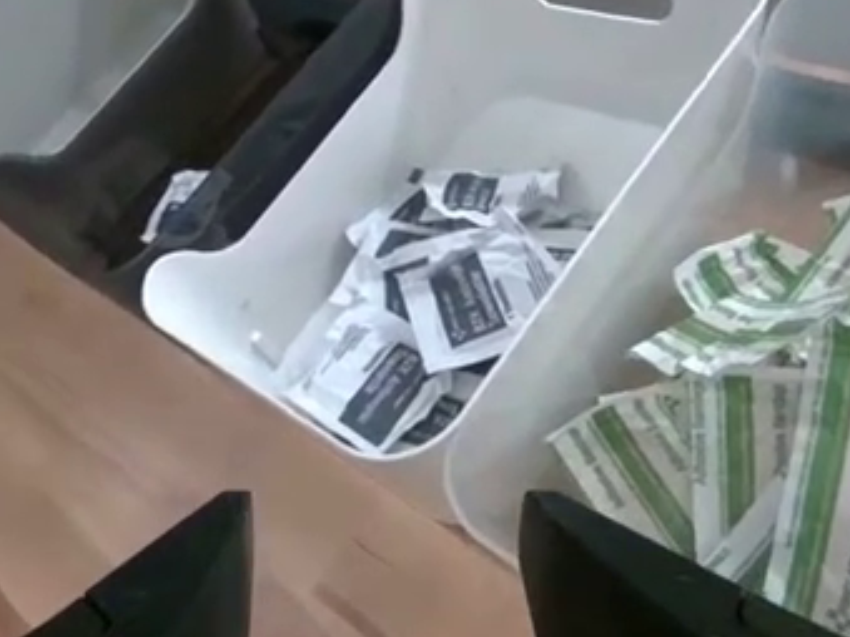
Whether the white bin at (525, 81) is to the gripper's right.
Yes.
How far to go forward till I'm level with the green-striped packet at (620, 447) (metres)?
In the gripper's forward direction, the gap from the tips to the green-striped packet at (620, 447) measures 0.112 metres.
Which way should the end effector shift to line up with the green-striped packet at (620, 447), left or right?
To grasp the green-striped packet at (620, 447), the jaws have to slide right.
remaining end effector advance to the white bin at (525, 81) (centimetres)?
Only counting the approach direction, the white bin at (525, 81) is forward of the fingertip plane by 27.2 centimetres.
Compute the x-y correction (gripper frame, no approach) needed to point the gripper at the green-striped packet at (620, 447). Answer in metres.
The in-plane displacement from the gripper axis to the green-striped packet at (620, 447) amounts to 0.074 metres to the right and 0.043 metres down.
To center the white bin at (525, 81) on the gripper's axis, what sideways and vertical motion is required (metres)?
Aligning the claw with the white bin at (525, 81) in the tool frame takes 0.076 metres to the right and 0.053 metres up.
